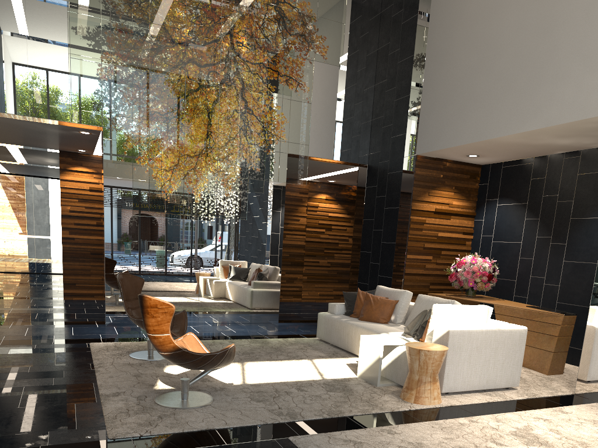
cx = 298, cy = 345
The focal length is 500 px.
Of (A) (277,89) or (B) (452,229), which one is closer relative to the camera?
(A) (277,89)

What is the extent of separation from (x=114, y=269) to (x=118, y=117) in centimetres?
216

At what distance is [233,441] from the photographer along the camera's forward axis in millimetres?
3514

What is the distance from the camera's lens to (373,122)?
8633mm

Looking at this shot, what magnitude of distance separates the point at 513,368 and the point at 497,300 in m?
2.45

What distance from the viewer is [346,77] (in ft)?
27.3

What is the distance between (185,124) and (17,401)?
4.29 metres

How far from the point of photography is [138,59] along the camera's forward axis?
20.4 ft

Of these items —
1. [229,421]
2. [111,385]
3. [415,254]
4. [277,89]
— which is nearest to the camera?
[229,421]

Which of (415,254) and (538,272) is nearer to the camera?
(538,272)

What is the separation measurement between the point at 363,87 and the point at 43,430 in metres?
7.58

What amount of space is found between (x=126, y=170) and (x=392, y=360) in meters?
4.84

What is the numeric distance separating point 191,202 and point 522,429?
5.01m

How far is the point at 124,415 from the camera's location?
12.6 ft

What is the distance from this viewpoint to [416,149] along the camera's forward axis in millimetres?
7590

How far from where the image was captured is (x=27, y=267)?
15.0 m

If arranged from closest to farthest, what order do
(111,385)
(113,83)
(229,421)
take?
(229,421), (111,385), (113,83)

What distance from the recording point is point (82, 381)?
4.68 meters

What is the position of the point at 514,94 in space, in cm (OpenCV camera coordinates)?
(253, -295, 591)

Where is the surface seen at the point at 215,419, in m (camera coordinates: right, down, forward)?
(-0.65, 0.58, 3.88)

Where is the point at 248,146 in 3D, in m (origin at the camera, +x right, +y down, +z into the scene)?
(-0.70, -2.76, 7.00)

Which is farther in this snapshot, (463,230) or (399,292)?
(463,230)

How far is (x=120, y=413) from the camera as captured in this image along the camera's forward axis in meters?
3.88
